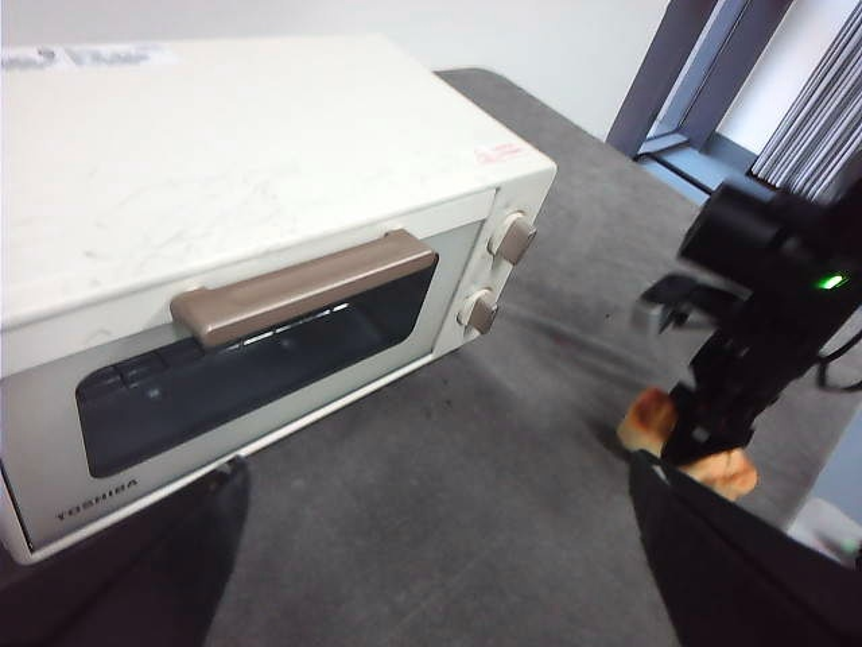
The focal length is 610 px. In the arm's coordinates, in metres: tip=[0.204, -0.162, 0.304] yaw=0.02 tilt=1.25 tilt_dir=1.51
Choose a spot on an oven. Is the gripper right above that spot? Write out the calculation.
Oven: pixel (243, 162)
Where the gripper would land: below the picture
Gap right in the picture ≈ -0.094 m
Gap up in the picture ≈ 0.226 m
Picture right, in the arm's axes = (cos(yaw), sin(yaw)) = (cos(0.02), sin(0.02)) = (1.000, 0.020)
Picture up, in the arm's axes = (-sin(yaw), cos(yaw)) = (-0.020, 1.000)
Move = gap right × picture right + gap up × picture up = -0.094 × (1.000, 0.020) + 0.226 × (-0.020, 1.000) = (-0.099, 0.224) m
New position = tip + move = (0.204, -0.162) + (-0.099, 0.224) = (0.105, 0.062) m
Length of the move = √((-0.099)² + 0.224²) = 0.245 m
Lined up (within 0.02 m)? 0.245 ≥ 0.02, so no
